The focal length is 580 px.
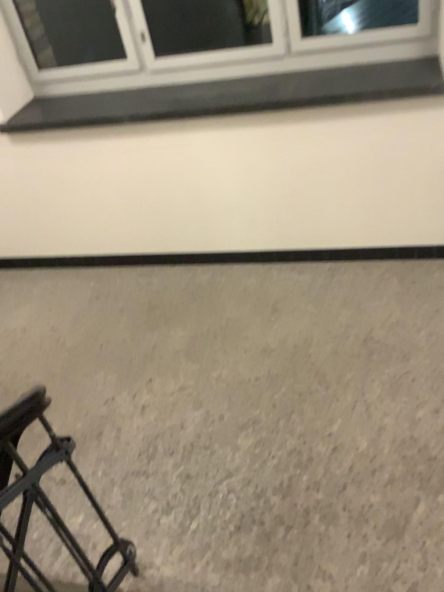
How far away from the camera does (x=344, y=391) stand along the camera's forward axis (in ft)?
8.57

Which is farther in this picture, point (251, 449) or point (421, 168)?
point (421, 168)

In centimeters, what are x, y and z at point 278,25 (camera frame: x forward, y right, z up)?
(287, 29, 137)

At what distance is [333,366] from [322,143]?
1118 mm

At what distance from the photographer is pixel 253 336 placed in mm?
3015

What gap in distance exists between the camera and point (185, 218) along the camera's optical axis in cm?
338

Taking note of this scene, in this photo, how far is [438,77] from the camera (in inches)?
106

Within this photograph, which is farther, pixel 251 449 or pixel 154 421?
pixel 154 421

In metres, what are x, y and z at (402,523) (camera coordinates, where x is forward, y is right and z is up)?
(2.09, 0.64, -0.81)

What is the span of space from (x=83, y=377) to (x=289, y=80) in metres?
1.87

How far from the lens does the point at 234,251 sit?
3438 mm

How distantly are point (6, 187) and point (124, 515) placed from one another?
84.9 inches

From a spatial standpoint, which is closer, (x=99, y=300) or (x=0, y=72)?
(x=0, y=72)

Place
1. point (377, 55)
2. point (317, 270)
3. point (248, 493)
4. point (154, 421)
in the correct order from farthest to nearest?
point (317, 270)
point (377, 55)
point (154, 421)
point (248, 493)

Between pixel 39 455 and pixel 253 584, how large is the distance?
974 millimetres

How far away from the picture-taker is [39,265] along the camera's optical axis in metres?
3.90

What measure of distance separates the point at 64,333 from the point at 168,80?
1538 mm

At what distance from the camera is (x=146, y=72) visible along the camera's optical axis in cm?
320

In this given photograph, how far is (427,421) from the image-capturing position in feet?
7.85

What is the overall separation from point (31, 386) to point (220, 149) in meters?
1.58

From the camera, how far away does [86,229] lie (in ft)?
11.8

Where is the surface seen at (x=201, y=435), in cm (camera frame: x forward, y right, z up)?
(258, -9, -61)

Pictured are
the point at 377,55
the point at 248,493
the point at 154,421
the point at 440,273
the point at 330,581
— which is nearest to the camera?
the point at 330,581
